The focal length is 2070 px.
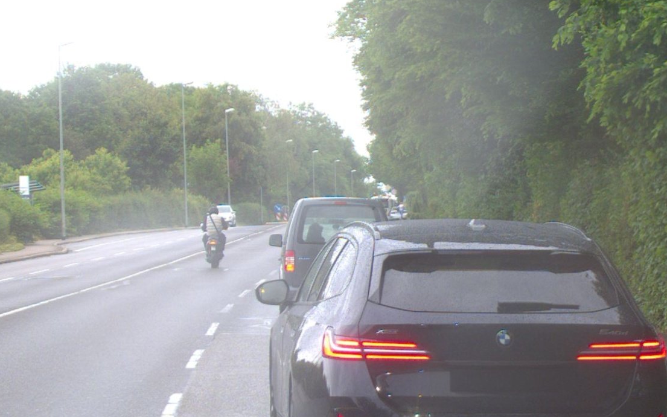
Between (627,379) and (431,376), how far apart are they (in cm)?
87

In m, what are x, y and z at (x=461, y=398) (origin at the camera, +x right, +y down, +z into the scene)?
(0.57, 0.84, 9.19)

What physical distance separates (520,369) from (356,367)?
725mm

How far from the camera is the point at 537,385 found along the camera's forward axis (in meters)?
9.16

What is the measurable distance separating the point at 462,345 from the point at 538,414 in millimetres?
458

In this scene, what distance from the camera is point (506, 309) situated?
9185 mm

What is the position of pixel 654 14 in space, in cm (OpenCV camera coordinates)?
(353, -211, 2281)

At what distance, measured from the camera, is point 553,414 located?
9179 millimetres

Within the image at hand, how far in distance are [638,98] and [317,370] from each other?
14858mm

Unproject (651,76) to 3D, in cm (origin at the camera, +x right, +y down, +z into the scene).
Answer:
(346, -143, 2257)

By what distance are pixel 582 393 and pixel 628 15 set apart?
15023mm

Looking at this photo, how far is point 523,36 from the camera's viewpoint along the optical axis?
30.1 meters

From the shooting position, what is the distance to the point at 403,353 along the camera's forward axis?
30.0 ft

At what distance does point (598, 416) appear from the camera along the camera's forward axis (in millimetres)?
9144

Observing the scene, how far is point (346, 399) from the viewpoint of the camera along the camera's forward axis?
915 centimetres

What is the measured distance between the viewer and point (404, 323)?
917 cm

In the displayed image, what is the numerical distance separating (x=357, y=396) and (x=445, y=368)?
0.41 meters

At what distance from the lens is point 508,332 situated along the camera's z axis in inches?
360
